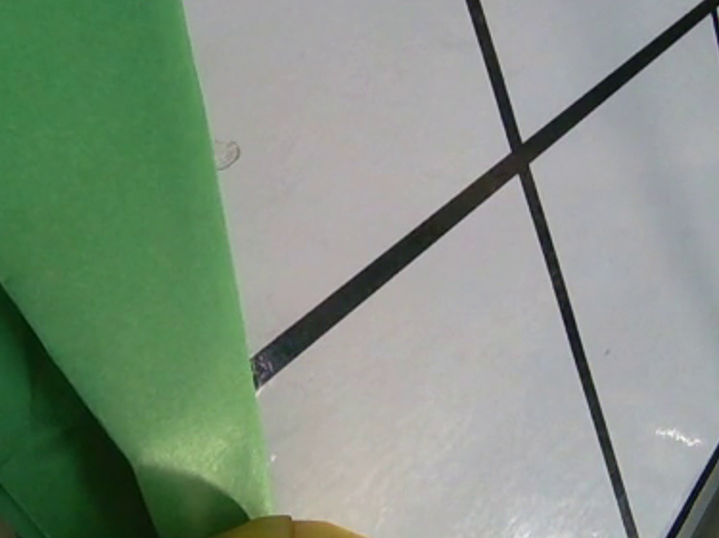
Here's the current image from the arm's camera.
Of the point at (568, 452) and the point at (716, 489), nearest the camera position is the point at (568, 452).
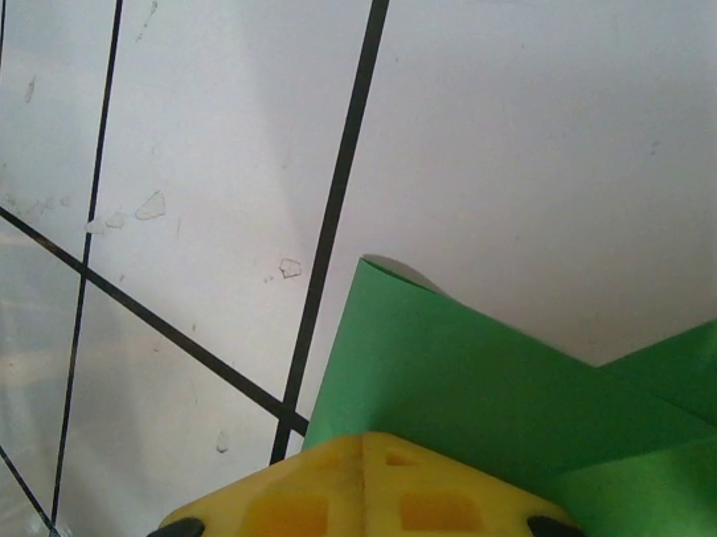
Of the point at (606, 175) and the point at (151, 48), nearest the camera position is the point at (606, 175).
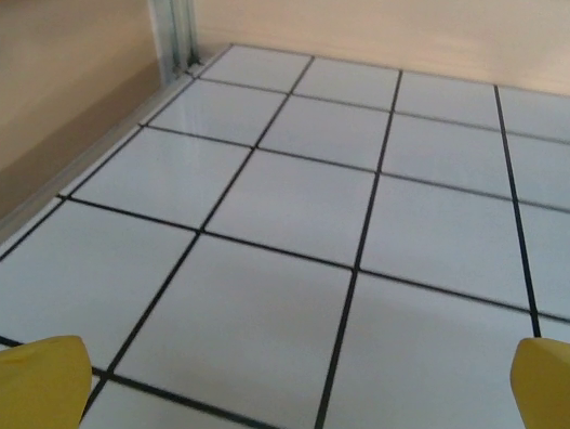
Of the point at (223, 139) and the point at (156, 393), nearest the camera position is the point at (156, 393).
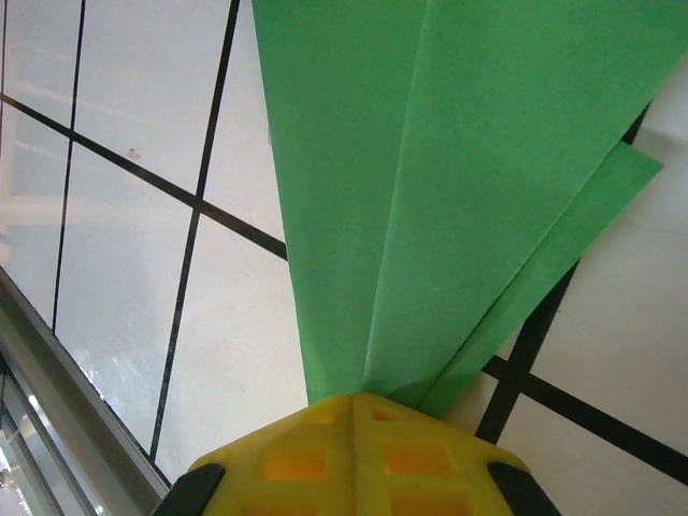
Of the point at (295, 491) and the point at (22, 411), nearest the camera position is the point at (295, 491).
